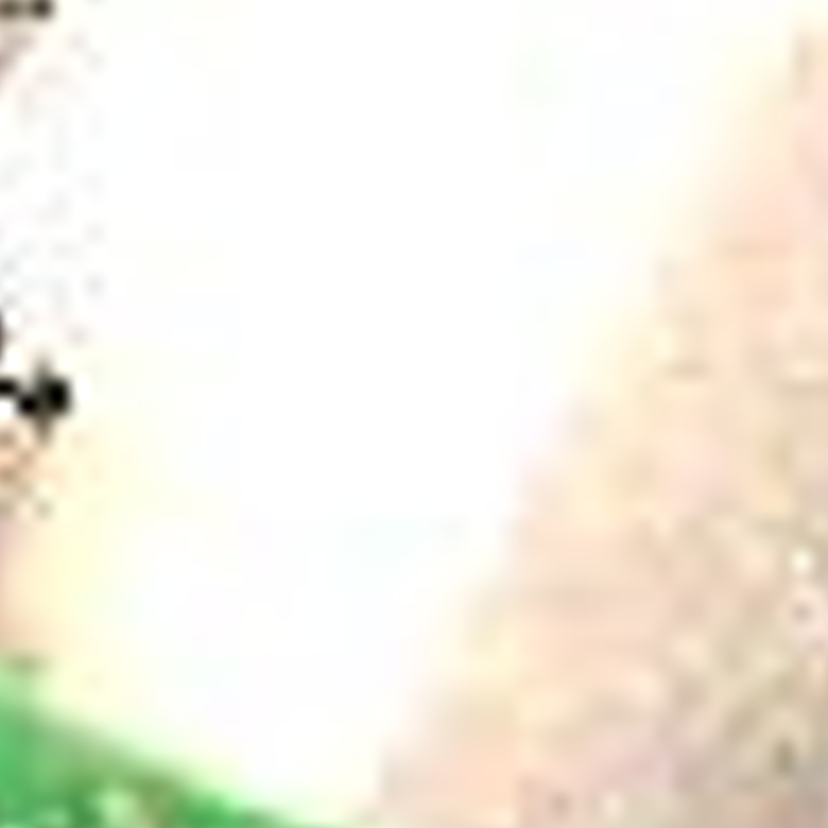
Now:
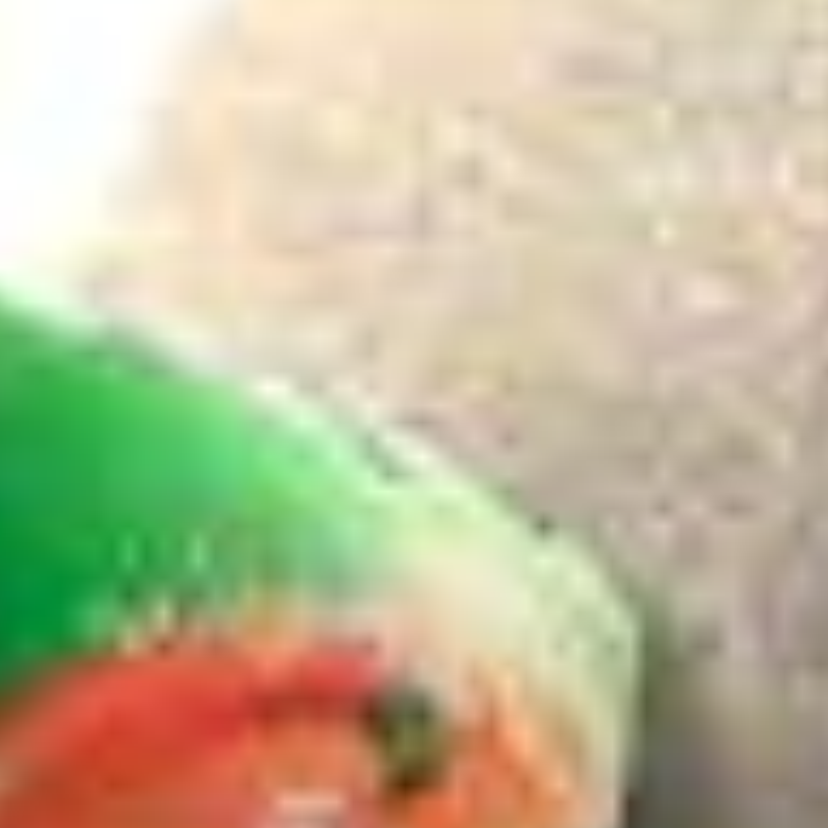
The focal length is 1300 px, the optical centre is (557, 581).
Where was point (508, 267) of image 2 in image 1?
out of view
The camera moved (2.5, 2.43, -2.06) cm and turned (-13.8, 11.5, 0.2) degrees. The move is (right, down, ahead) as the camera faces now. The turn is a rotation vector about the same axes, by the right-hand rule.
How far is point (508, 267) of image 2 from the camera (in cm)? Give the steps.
Match in image 1: out of view, so can't triangulate
Depth ≈ 16.9 cm
